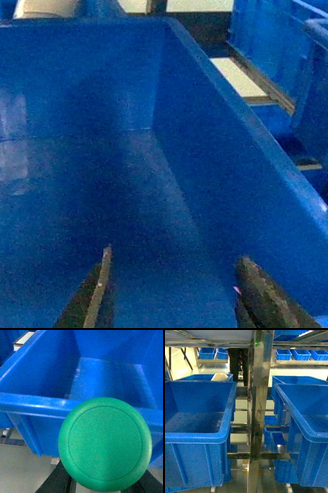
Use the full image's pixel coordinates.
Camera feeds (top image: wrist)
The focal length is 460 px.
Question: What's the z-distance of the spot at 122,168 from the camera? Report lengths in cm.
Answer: Around 61.6 cm.

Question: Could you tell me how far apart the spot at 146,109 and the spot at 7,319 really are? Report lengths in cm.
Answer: Around 36.5 cm.

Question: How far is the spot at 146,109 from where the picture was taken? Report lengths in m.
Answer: Around 0.669 m.

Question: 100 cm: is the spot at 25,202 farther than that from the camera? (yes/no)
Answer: No.

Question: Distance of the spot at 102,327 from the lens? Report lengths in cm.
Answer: Around 8.6 cm.

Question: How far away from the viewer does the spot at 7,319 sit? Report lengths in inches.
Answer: Around 16.3 in.

